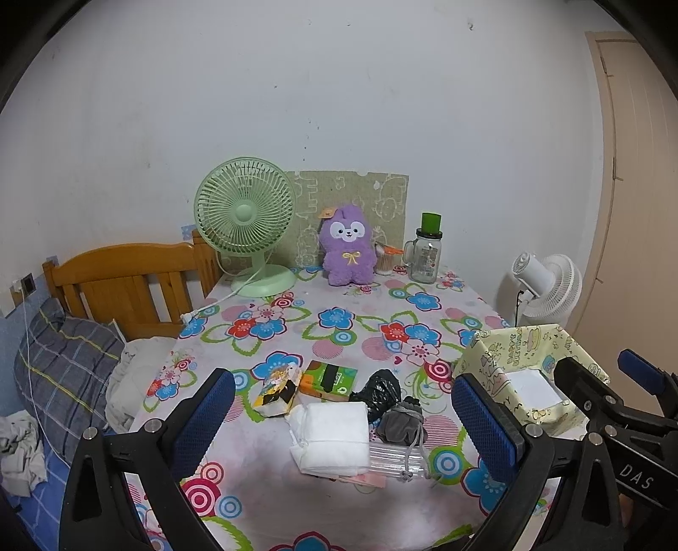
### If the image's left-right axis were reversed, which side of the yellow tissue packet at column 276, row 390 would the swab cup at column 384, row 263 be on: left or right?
left

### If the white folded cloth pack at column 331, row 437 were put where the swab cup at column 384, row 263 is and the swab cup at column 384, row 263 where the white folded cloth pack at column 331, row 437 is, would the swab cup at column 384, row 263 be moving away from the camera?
no

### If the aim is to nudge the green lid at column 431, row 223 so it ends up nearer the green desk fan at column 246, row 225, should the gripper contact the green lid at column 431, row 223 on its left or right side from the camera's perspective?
right

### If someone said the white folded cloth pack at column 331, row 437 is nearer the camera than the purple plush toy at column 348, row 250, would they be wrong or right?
right

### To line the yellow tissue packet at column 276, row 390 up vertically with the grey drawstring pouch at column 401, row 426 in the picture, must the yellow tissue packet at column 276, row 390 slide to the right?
yes

